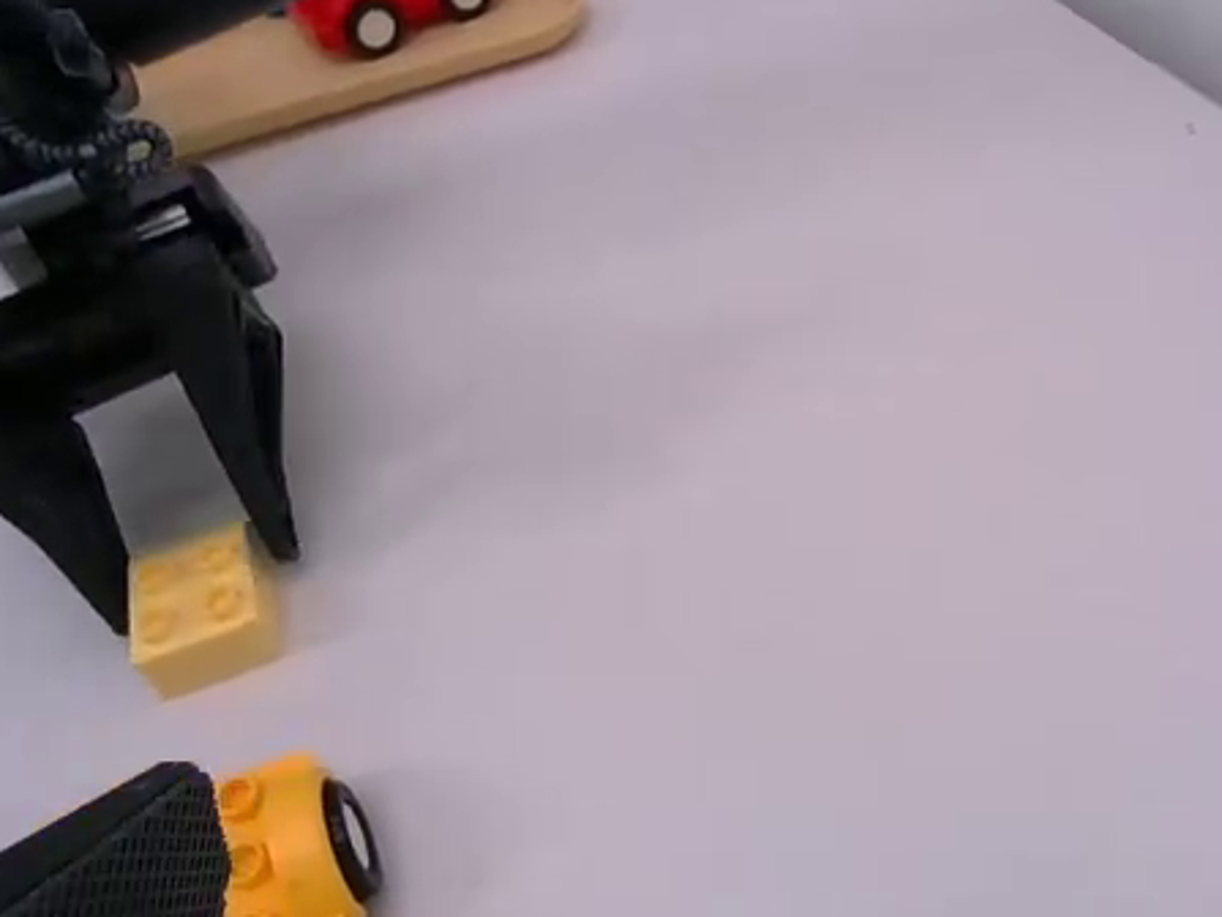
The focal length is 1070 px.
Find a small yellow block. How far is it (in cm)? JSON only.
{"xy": [205, 629], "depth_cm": 27.2}
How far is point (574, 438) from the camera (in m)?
0.331
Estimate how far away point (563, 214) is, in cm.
40.8
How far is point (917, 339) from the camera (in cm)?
34.9
